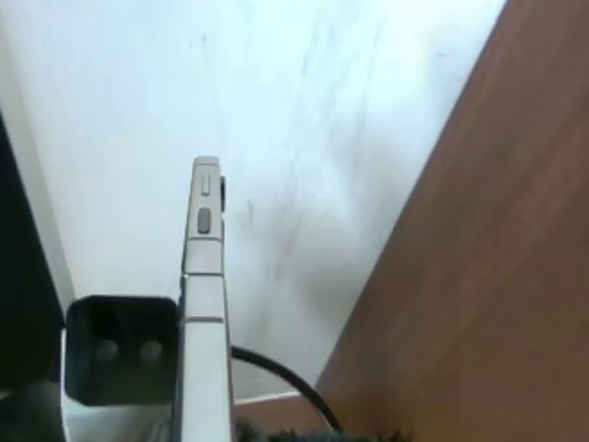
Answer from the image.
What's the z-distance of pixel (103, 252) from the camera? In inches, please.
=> about 23.6 inches
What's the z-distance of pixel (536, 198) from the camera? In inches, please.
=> about 17.9 inches
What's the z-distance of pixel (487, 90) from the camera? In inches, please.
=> about 19.6 inches
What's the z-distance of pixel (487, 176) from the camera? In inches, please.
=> about 20.0 inches
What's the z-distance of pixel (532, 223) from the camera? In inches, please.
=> about 18.2 inches
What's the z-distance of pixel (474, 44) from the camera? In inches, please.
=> about 19.4 inches
